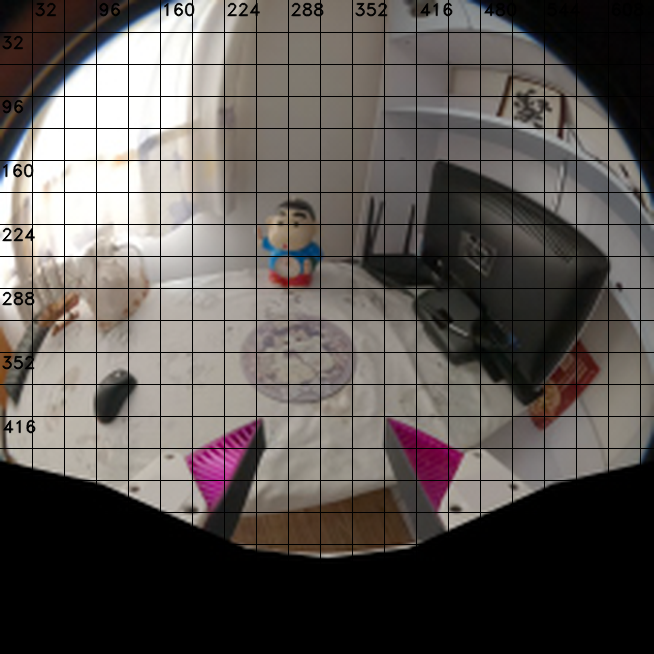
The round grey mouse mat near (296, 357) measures 8.8 in across.
